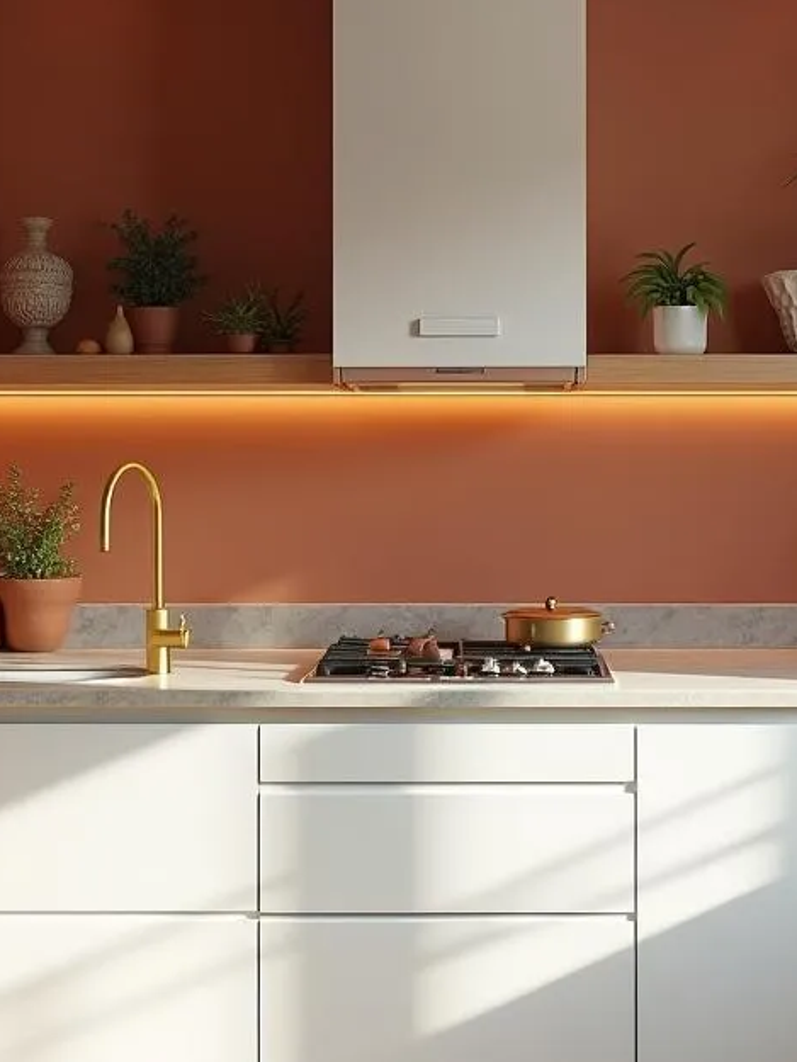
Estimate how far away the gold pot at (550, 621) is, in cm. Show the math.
Edge pixels: (503, 624), (609, 624)
True size ~ 22.1 cm
Apparent size = 609 - 503 = 106 px
Focal length ~ 1900 px
Distance from the camera = focal length * true size / apparent size = 1900 * 22.1 / 106 = 396.1 cm
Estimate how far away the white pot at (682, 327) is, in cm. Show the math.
Edge pixels: (651, 330), (707, 330)
True size ~ 11.7 cm
Apparent size = 707 - 651 = 56 px
Distance from the camera = focal length * true size / apparent size = 1900 * 11.7 / 56 = 397.0 cm
